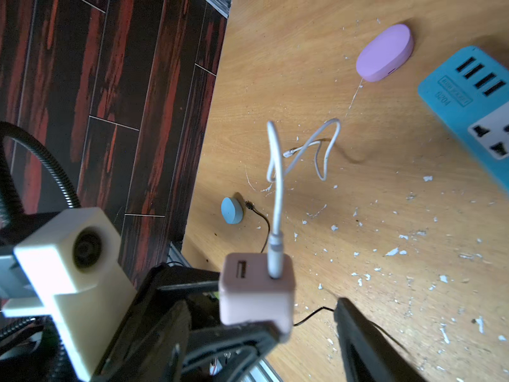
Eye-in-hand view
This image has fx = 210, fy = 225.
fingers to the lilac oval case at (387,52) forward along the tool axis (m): 0.227
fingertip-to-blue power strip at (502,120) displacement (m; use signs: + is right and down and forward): (0.191, -0.058, 0.111)
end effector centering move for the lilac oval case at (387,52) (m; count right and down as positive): (0.150, -0.110)
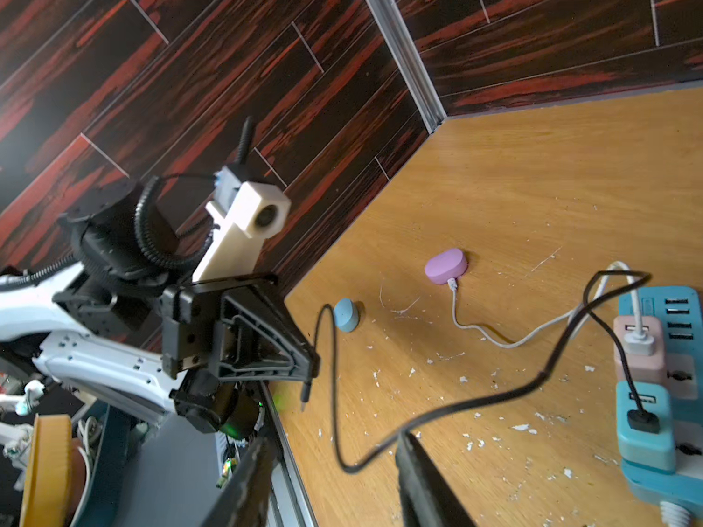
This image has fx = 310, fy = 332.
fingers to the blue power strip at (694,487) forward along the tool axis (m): 0.059
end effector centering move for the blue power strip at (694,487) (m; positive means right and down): (0.230, 0.112)
